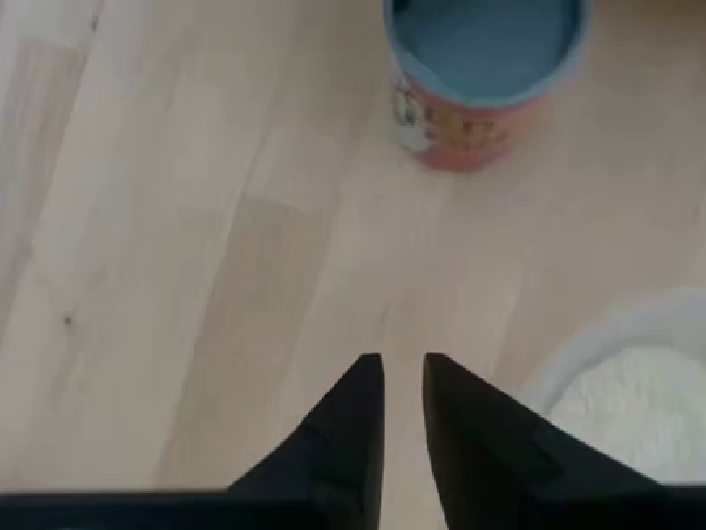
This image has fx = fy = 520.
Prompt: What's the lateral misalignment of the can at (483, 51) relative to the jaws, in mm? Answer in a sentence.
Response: The side offset from the fingertips to the can at (483, 51) works out to 28 millimeters right.

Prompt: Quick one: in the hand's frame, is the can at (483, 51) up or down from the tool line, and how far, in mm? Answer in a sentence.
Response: The TCP, moving up or down in gripper coordinates to center on the can at (483, 51), needs to go 69 millimeters up.

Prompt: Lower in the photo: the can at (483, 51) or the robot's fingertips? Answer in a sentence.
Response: The robot's fingertips are lower in the photo.

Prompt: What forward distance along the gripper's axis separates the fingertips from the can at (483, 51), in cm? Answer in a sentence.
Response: In the gripper's forward direction, the gap from the tips to the can at (483, 51) measures 8.4 centimeters.

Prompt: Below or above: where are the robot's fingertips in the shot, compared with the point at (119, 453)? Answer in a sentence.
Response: In the shot, the robot's fingertips are above the point at (119, 453).

